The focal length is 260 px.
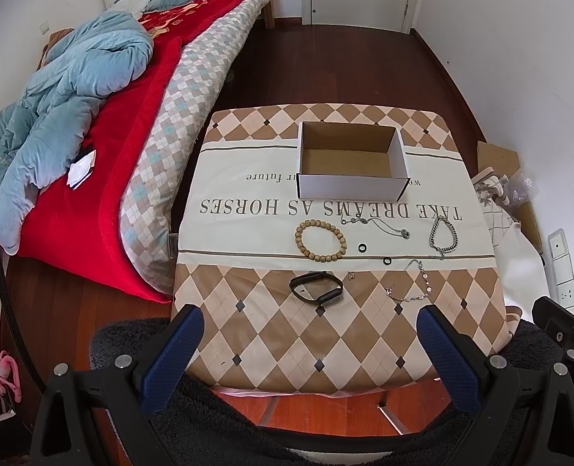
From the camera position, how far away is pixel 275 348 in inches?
13.82

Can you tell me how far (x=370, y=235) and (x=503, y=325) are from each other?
0.994 feet

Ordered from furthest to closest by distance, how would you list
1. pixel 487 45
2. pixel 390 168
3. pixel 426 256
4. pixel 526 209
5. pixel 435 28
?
1. pixel 435 28
2. pixel 487 45
3. pixel 526 209
4. pixel 390 168
5. pixel 426 256

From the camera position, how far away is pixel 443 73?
1247 millimetres

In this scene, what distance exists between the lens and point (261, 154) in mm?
497

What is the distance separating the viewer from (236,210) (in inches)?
17.66

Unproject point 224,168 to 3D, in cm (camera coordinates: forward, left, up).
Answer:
(49.1, 12.4, 12.6)

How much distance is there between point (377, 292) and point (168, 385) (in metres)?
0.35

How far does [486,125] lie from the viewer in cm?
92.3

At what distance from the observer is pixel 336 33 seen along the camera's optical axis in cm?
158.6

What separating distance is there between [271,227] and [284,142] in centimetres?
19.1

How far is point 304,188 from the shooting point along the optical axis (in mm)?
418

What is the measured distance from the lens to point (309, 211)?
0.44 m

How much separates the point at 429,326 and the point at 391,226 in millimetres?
344

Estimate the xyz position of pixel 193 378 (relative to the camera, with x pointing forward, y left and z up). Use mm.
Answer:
(320, 141, -212)

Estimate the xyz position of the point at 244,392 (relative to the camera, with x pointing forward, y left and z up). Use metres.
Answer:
(0.337, 0.070, -0.241)

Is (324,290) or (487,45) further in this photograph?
(487,45)

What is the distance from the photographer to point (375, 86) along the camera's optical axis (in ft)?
4.08

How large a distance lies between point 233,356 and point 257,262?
151mm

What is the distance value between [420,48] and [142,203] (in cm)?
220.5

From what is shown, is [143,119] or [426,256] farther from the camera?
[143,119]

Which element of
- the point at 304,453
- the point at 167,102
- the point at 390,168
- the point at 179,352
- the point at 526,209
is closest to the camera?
the point at 179,352
